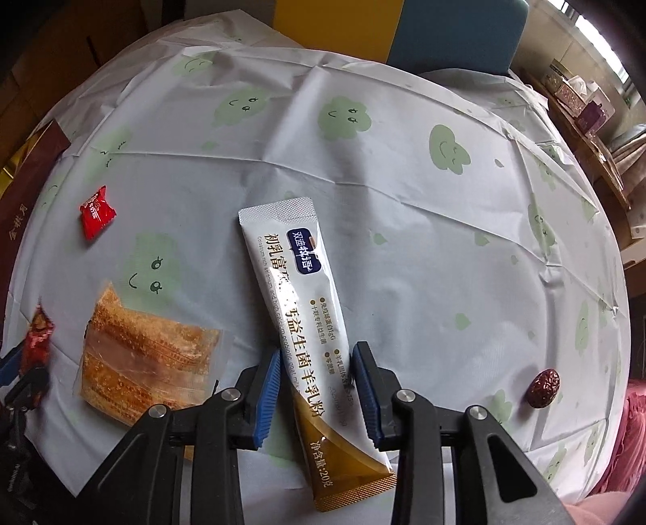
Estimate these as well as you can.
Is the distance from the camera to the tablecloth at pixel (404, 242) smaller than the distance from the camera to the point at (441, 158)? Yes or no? Yes
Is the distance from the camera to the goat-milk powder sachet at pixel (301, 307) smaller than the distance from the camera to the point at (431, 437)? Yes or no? No
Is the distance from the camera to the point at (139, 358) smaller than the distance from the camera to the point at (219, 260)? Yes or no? Yes
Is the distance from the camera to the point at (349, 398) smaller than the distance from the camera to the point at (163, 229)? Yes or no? Yes
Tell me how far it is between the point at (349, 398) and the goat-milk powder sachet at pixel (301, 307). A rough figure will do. 5 cm
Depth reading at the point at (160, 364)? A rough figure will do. 9 cm
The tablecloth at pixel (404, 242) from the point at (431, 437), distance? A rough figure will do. 11 cm
